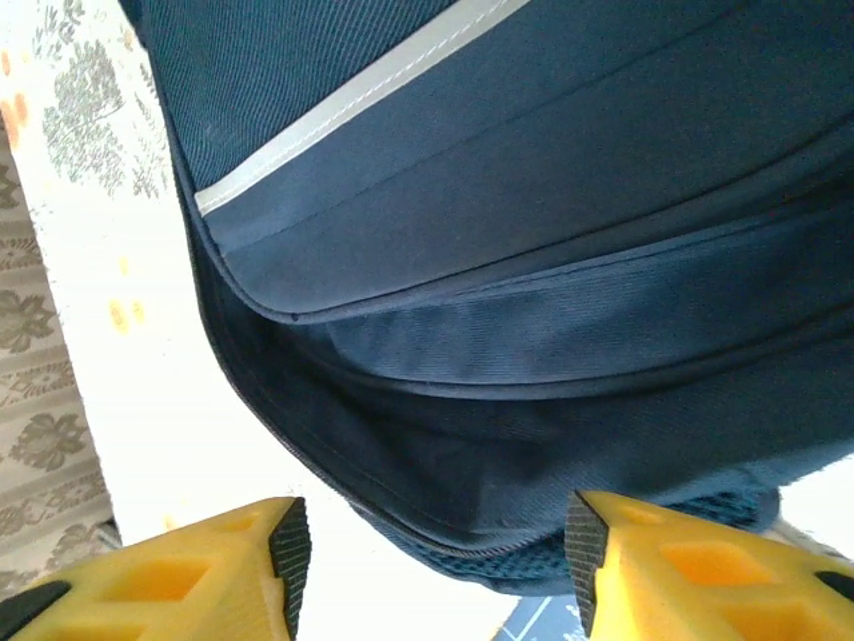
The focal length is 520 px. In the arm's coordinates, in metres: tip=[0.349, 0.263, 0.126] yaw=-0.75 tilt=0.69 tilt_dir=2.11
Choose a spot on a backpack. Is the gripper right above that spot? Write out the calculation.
Backpack: pixel (523, 250)
Spot straight below the gripper: (582, 400)
Error right in the image: about -0.008 m
Error up in the image: about 0.043 m
Image right, in the arm's axes = (cos(yaw), sin(yaw)) = (cos(-0.75), sin(-0.75)) = (0.732, -0.682)
Image up, in the arm's axes = (-sin(yaw), cos(yaw)) = (0.682, 0.732)
Move = error right * image right + error up * image up = -0.008 * (0.732, -0.682) + 0.043 * (0.682, 0.732) = (0.023, 0.037) m
New position = tip + move = (0.349, 0.263) + (0.023, 0.037) = (0.372, 0.300) m
Distance to move = sqrt(0.023^2 + 0.037^2) = 0.044 m
Lined up (within 0.02 m)? 0.044 >= 0.02, so no
